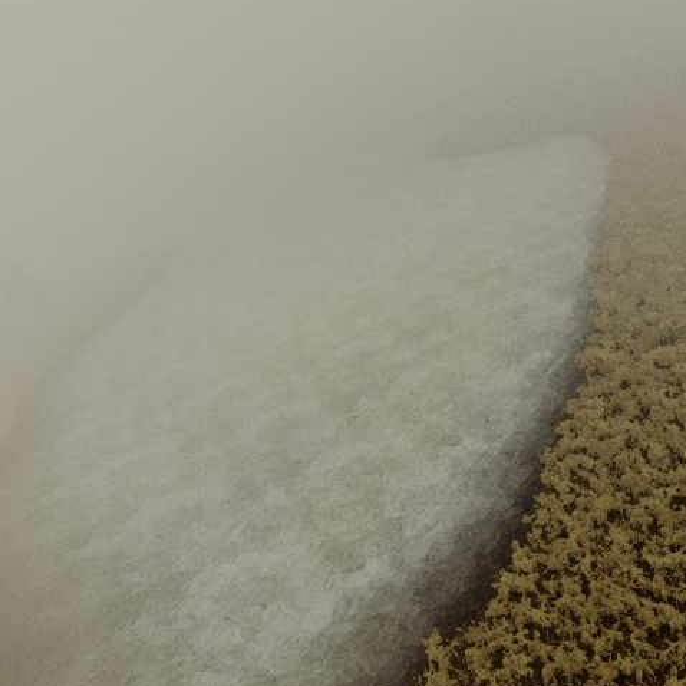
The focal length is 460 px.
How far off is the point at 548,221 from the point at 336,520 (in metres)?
22.6

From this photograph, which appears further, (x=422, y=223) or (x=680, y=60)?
(x=680, y=60)

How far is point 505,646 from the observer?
9.74m

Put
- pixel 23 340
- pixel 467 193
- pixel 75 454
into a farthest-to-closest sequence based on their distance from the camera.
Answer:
1. pixel 23 340
2. pixel 467 193
3. pixel 75 454

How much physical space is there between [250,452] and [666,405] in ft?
48.9

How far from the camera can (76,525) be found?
1898cm

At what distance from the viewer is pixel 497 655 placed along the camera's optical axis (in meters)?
9.78

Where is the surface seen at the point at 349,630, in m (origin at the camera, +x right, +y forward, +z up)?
(0.20, 11.58, -7.18)

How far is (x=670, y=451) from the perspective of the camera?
39.5 feet

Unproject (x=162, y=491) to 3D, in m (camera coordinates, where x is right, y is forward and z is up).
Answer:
(-7.06, 18.95, -5.88)

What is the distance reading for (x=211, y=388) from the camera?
24.9 metres

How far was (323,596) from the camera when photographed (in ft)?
41.7

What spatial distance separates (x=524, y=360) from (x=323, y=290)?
16620mm

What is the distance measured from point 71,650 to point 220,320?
21353 mm

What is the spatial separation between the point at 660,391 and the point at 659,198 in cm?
1585

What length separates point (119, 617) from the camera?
1454 cm

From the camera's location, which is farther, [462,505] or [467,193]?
[467,193]

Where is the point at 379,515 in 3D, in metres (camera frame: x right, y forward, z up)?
(1.18, 14.25, -5.35)

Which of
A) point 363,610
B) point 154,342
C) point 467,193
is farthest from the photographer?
point 467,193

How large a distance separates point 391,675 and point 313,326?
62.1ft

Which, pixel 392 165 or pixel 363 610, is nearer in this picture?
pixel 363 610
